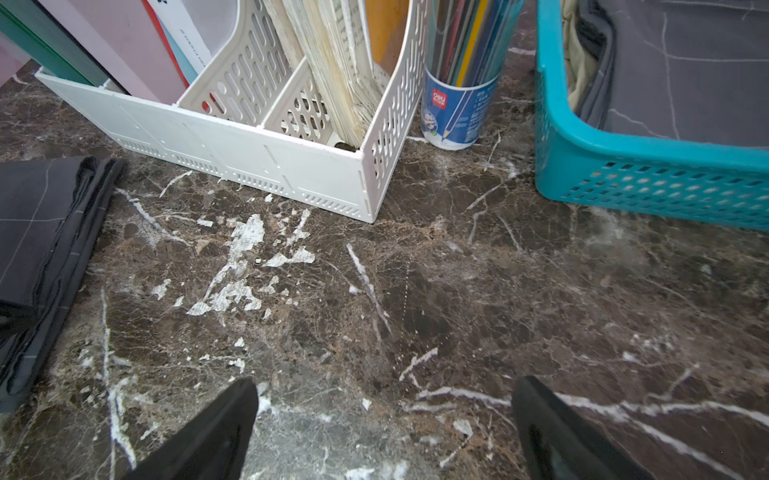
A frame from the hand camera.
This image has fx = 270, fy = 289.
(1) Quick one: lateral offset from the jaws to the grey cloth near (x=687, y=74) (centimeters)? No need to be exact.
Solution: 25 cm to the right.
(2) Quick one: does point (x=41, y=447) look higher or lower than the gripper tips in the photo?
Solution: Lower.
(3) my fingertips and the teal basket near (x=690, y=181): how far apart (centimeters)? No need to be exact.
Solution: Approximately 25 cm.
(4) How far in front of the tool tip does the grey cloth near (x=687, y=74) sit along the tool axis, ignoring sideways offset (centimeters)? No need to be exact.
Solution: Approximately 20 cm.
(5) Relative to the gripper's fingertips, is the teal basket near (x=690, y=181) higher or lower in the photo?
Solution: Higher.
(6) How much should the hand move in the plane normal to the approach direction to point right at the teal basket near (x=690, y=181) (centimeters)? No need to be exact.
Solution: 21 cm to the right / 4 cm up.
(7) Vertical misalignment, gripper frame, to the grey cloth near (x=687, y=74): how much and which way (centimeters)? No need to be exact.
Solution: 10 cm up.
